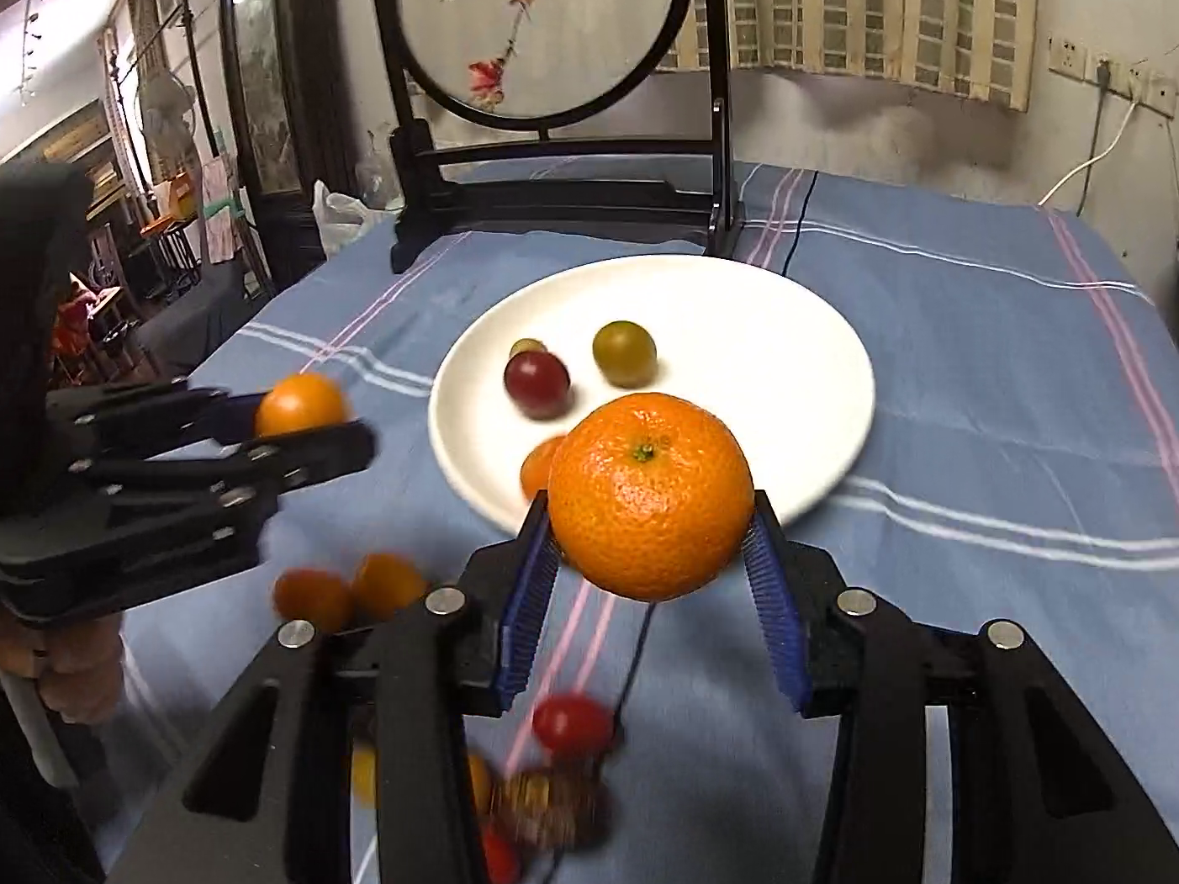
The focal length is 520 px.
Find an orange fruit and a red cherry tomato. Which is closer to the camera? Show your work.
Orange fruit: pixel (652, 484), depth ≈ 9.9 cm
Red cherry tomato: pixel (573, 724), depth ≈ 15.3 cm
Comparison: 9.9 < 15.3
Closer: orange fruit
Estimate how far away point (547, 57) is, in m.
0.392
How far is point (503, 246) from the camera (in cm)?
49.9
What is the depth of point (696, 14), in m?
0.763
